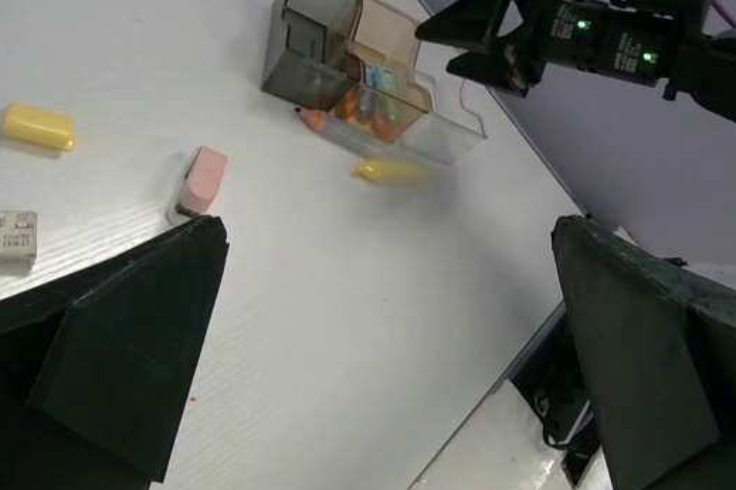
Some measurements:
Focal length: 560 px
<question>Distance between end-effector fingertips and the pale yellow marker located at <31, 125> (meters)? A rough figure will do.</question>
<answer>about 0.33 m</answer>
